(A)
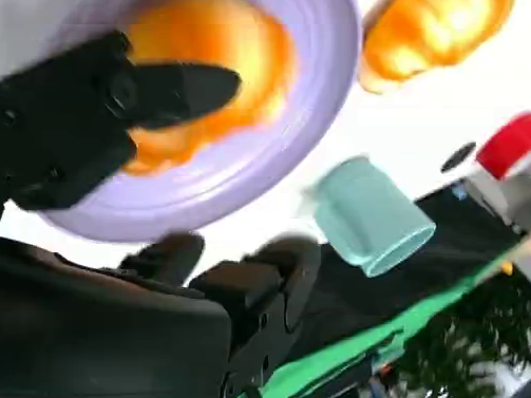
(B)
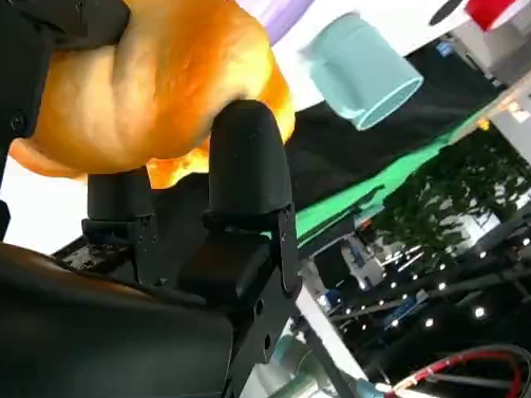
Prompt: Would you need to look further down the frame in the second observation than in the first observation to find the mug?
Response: No

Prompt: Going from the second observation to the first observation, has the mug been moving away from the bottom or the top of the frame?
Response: The top

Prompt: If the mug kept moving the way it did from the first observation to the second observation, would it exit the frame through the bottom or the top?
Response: The top

